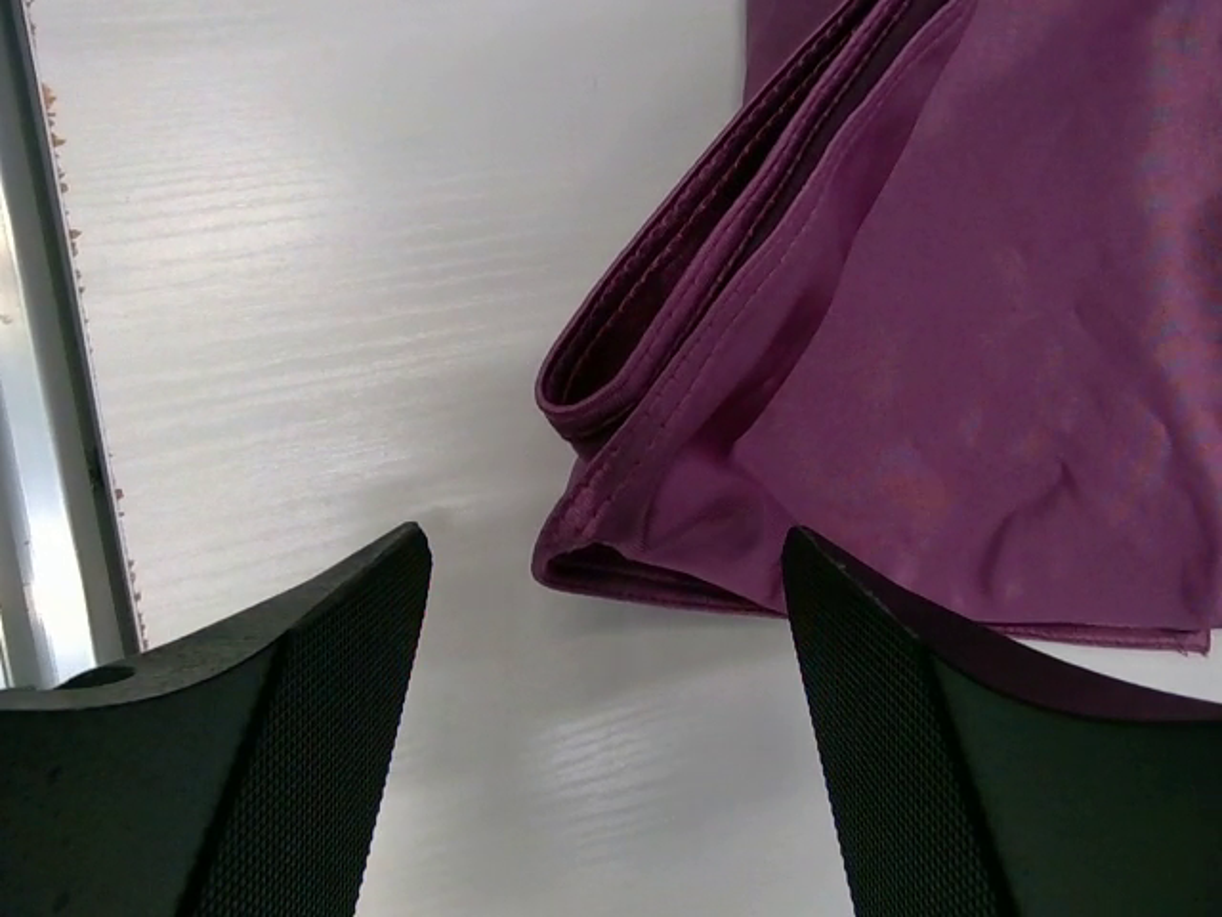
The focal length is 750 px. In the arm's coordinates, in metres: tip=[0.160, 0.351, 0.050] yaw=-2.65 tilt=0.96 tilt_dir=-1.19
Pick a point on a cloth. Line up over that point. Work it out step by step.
Cloth: pixel (913, 323)
Where the gripper would land: (586, 544)
Gap right in the image ≈ 0.087 m
Gap up in the image ≈ 0.058 m
Image right, in the arm's axes = (cos(yaw), sin(yaw)) = (cos(-2.65), sin(-2.65)) = (-0.882, -0.472)
Image up, in the arm's axes = (-sin(yaw), cos(yaw)) = (0.472, -0.882)
Move = gap right × image right + gap up × image up = 0.087 × (-0.882, -0.472) + 0.058 × (0.472, -0.882) = (-0.049, -0.092) m
New position = tip + move = (0.160, 0.351) + (-0.049, -0.092) = (0.111, 0.259) m
Distance to move = √((-0.049)² + (-0.092)²) = 0.104 m
Lined up before the move (within 0.02 m)? 0.104 ≥ 0.02, so no
